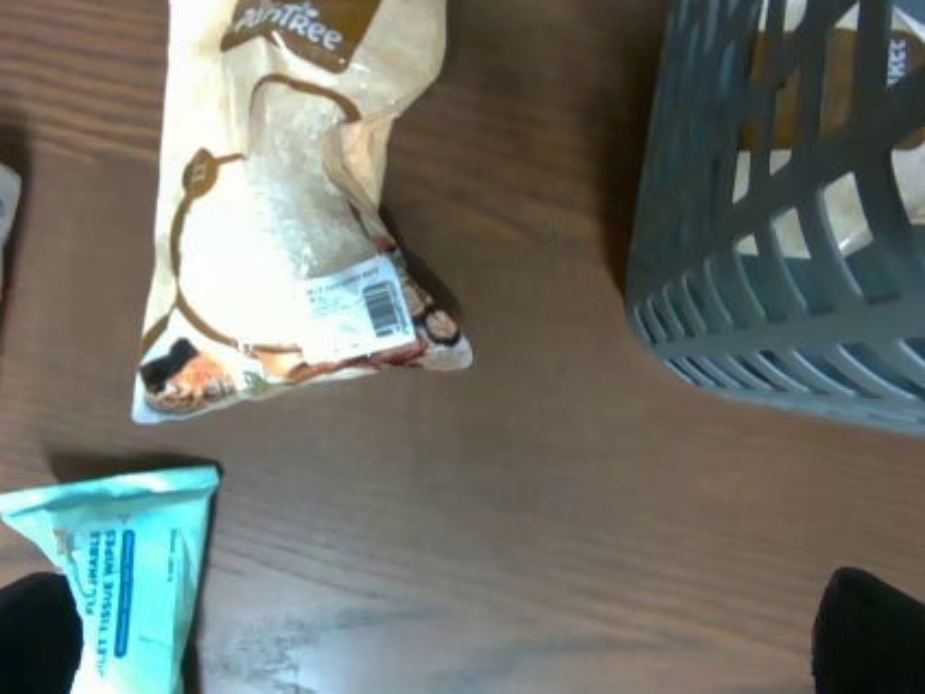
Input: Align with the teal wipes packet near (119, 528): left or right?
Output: From what I can see, left.
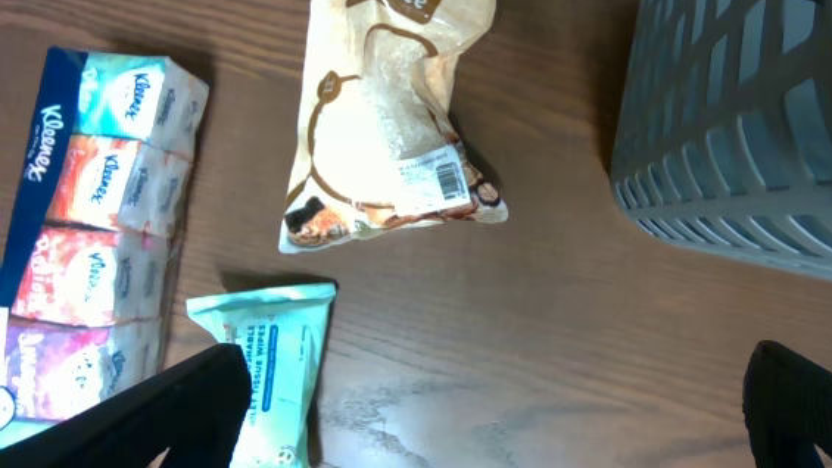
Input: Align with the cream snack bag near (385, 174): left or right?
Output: From what I can see, left.
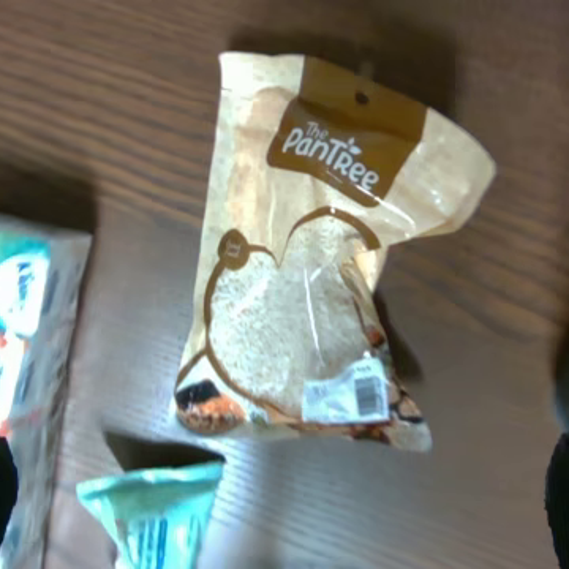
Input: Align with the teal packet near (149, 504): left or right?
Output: From what I can see, left.
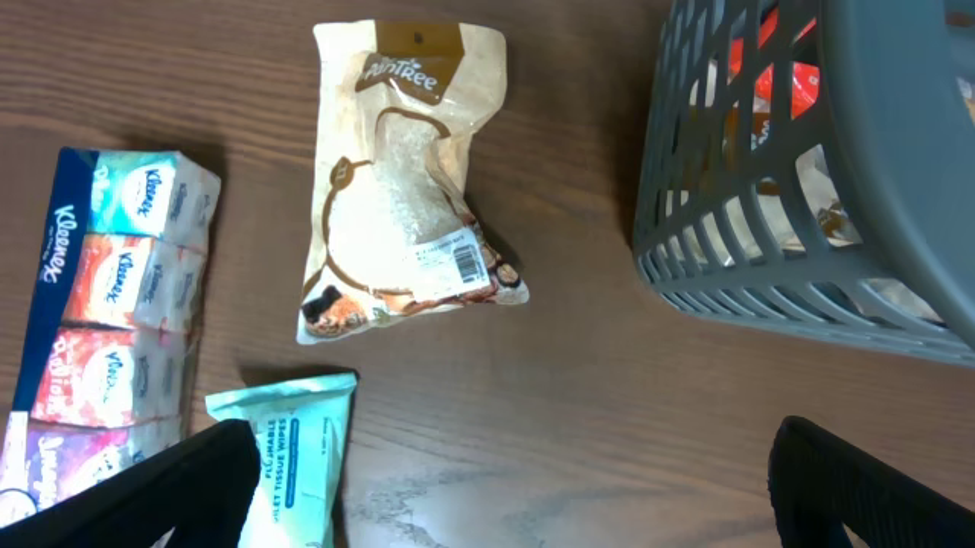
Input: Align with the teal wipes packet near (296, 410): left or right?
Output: From what I can see, left.
